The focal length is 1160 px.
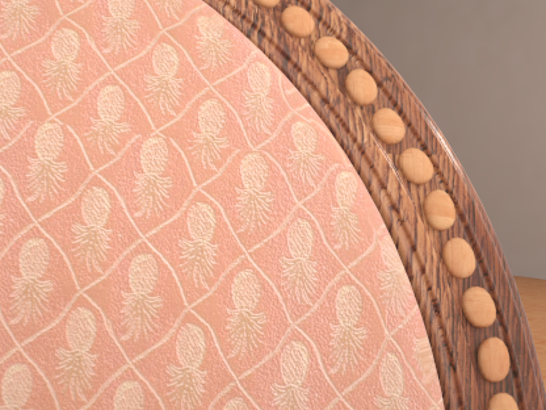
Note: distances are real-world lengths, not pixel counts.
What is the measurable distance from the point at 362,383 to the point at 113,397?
60mm

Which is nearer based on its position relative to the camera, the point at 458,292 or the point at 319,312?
the point at 319,312

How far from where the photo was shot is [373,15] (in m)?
16.2

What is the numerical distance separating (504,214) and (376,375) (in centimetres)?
1506

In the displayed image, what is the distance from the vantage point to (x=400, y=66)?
626 inches

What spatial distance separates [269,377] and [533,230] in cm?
1494

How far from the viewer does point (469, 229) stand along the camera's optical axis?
313 millimetres

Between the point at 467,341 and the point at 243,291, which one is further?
the point at 467,341

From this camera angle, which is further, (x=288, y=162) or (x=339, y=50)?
(x=339, y=50)

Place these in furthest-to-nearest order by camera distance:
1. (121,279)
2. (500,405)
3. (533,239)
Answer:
(533,239) > (500,405) > (121,279)

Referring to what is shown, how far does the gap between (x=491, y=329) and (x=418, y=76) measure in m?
15.7

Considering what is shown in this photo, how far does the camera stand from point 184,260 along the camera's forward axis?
281 mm

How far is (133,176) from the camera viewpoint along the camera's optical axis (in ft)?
0.93

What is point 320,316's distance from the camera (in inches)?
11.3

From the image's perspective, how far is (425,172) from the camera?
313 mm

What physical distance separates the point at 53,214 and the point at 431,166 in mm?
103

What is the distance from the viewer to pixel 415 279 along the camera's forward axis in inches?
12.1

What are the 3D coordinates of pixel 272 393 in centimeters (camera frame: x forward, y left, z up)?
(28, 0, -4)

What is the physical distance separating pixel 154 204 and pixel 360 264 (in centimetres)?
5

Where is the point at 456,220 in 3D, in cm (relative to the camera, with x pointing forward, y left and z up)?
(31, -5, 0)

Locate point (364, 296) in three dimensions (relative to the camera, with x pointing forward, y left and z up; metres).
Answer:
(0.29, -0.02, -0.02)

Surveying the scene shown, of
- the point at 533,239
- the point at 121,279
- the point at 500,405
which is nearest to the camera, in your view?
the point at 121,279

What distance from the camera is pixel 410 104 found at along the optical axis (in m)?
0.32
